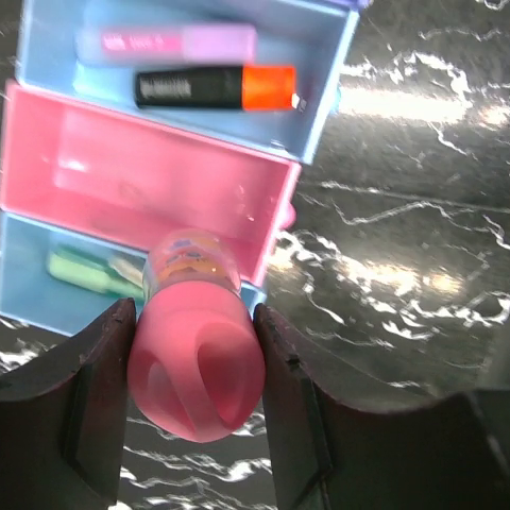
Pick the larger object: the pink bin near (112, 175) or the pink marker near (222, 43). the pink bin
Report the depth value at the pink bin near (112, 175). 30.9 cm
